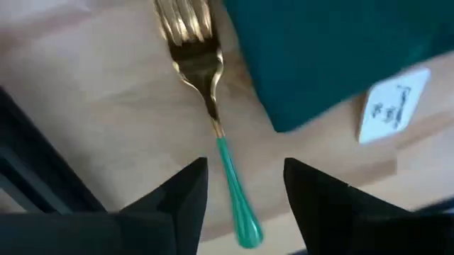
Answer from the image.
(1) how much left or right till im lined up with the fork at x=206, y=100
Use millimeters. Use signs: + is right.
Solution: -23
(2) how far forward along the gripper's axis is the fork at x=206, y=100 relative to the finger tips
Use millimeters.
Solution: 37
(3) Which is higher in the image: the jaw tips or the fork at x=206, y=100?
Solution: the fork at x=206, y=100
